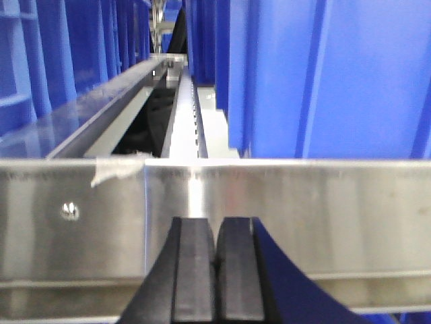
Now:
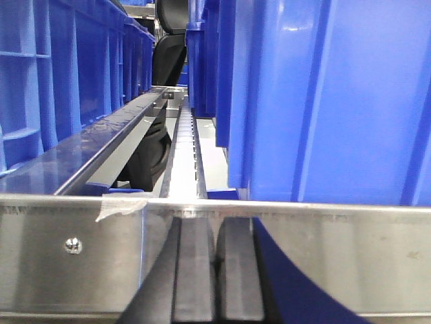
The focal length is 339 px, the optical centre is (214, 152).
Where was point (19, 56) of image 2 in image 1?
[3, 17]
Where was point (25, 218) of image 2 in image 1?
[17, 183]
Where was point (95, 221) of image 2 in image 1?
[91, 185]
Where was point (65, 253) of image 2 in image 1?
[63, 219]
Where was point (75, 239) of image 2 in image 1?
[71, 205]
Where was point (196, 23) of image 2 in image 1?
out of view
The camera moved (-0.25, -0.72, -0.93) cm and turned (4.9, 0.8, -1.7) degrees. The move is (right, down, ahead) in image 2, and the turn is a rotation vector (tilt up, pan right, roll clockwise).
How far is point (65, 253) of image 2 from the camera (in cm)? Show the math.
Same point in image 1: (63, 219)
Lens distortion: small
Without the rotation = (63, 219) rotated by (-4.9, -0.8, 1.7) degrees = (52, 246)
Disparity in x = 52 − 65 = -13 px
Pixels from centre = 52 − 214 = -162 px
Depth = (focal length × move right − pixels from centre × move ahead) / disparity = (339 × (-0.25) − (-162) × (-0.93)) / (-13) = (-84.75 − 150.66) / (-13) = -235.41 / (-13) = 18.1 cm
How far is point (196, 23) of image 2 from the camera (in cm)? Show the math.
Same point in image 1: out of view, so can't triangulate
Depth ≈ 59.6 cm
